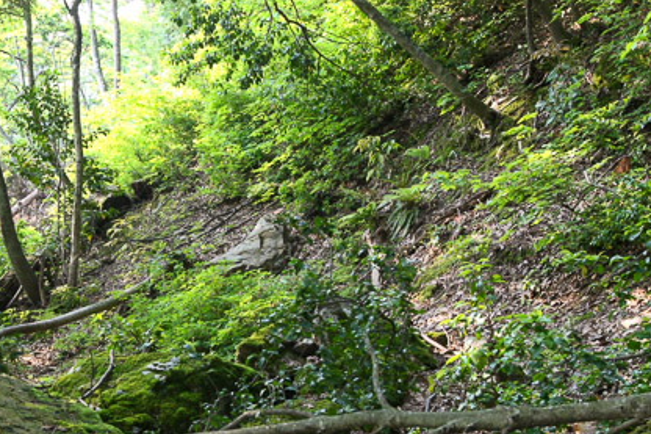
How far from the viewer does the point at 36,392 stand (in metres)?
6.95

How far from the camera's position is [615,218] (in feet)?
23.4

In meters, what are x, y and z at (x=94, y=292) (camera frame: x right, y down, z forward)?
(-3.93, 1.27, 13.84)

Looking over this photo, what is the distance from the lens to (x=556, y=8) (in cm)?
1205

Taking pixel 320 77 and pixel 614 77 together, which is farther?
pixel 320 77

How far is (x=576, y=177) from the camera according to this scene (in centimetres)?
937

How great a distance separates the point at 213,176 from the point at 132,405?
330 inches

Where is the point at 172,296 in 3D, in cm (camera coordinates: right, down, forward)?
(-183, 95, 984)

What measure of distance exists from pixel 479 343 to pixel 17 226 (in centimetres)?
1141

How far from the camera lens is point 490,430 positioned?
13.7 ft

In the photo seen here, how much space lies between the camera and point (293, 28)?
1224 cm

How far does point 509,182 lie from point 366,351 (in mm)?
3699

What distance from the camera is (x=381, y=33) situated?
13577 mm

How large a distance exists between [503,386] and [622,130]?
5442 mm

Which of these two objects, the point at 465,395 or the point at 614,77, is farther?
the point at 614,77

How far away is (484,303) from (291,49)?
5.89 metres

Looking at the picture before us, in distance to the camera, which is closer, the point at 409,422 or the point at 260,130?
the point at 409,422

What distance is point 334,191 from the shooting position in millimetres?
13056

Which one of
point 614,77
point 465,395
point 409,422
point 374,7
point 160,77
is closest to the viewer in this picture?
point 409,422

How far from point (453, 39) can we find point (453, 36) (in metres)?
0.10

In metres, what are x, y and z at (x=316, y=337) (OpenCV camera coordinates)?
(-0.07, 0.81, 5.61)

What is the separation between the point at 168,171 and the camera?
1655cm

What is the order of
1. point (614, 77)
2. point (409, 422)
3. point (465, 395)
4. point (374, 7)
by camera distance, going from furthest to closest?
point (374, 7)
point (614, 77)
point (465, 395)
point (409, 422)
